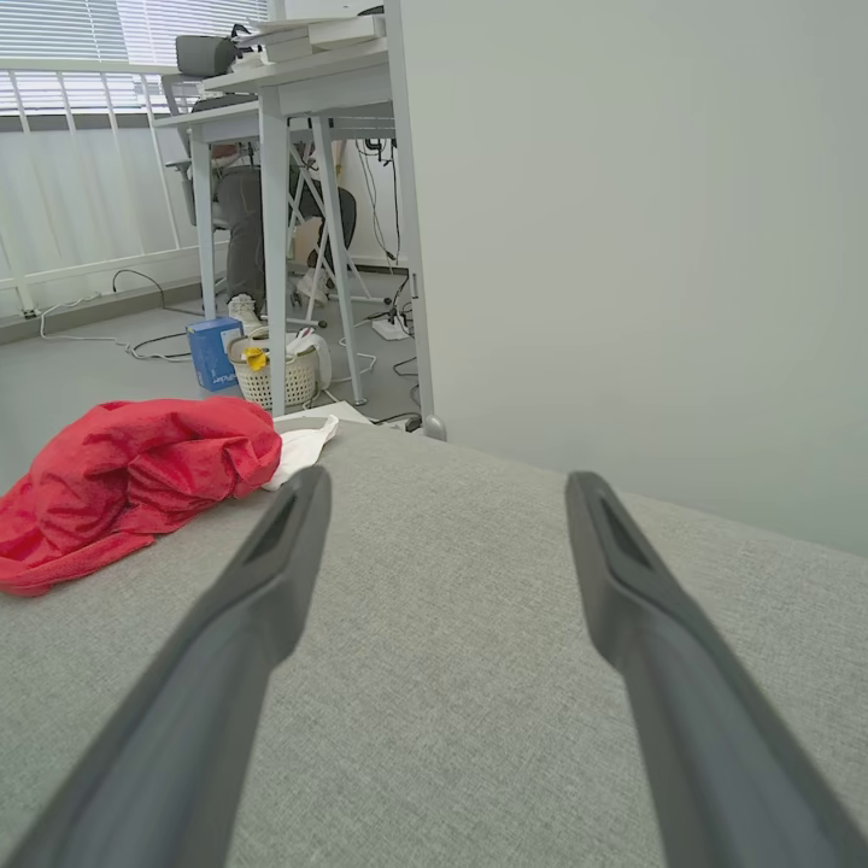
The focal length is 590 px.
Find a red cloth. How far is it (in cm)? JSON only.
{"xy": [152, 459], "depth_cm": 39.6}
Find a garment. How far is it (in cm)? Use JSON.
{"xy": [238, 194], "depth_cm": 207.2}
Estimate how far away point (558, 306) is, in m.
0.626
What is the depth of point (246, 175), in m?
2.074
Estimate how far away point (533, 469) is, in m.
0.467
